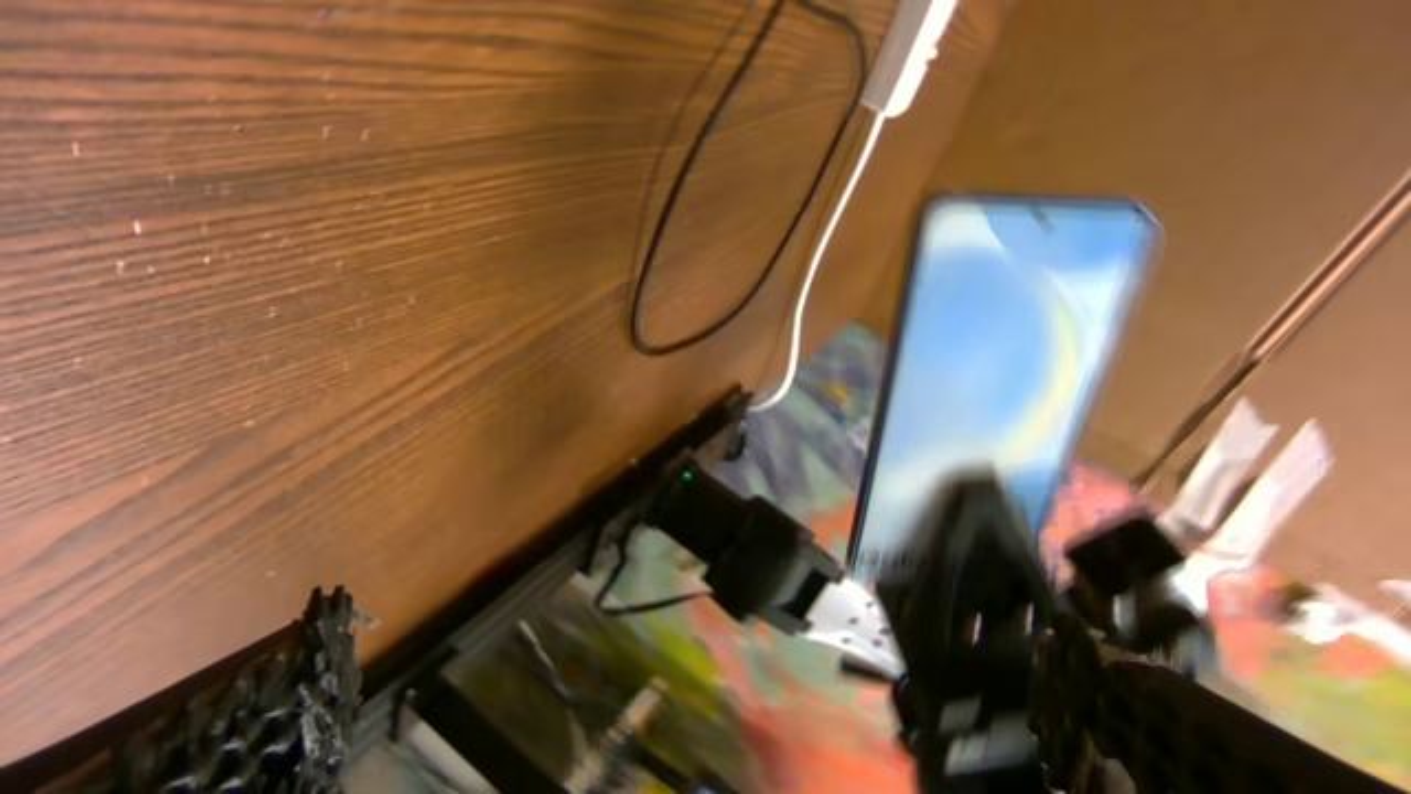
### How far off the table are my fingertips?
17.3 cm

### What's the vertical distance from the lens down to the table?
18.3 cm

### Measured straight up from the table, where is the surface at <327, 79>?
0.0 cm

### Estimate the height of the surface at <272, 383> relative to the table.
0.0 cm

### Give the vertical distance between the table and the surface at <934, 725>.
24.2 cm

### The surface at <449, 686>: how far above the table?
3.2 cm

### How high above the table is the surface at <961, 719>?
24.9 cm

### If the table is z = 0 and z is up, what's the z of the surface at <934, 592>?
21.5 cm

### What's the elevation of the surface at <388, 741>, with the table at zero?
2.6 cm

